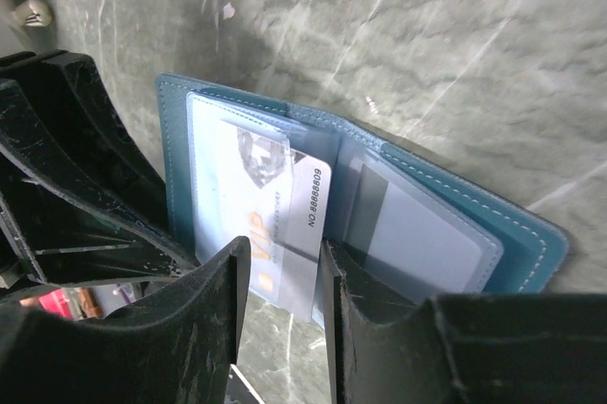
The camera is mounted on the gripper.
Q: Which is nearer to the fingertips of the gripper, the holder at pixel column 525, row 244 or the white VIP card at pixel column 289, row 210?
A: The white VIP card.
